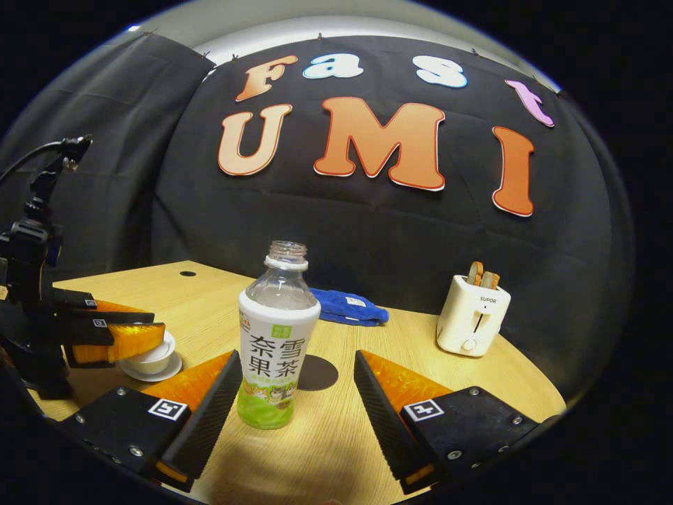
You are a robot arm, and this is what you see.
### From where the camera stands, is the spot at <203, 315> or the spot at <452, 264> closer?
spot at <203, 315>

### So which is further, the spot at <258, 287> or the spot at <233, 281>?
spot at <233, 281>

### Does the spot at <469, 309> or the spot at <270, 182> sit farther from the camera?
spot at <270, 182>

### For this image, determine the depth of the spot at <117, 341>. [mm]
107

